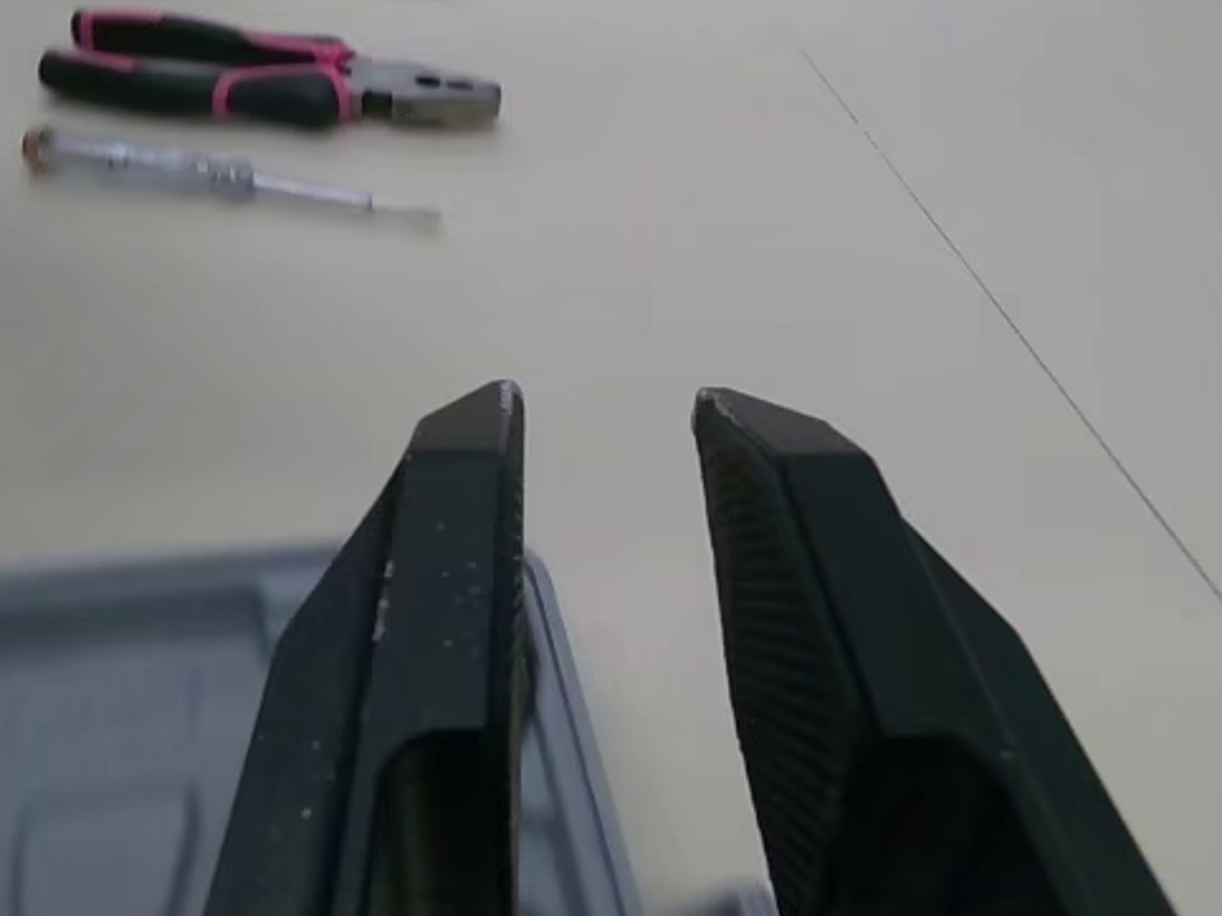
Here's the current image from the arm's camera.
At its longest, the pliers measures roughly 151 millimeters.
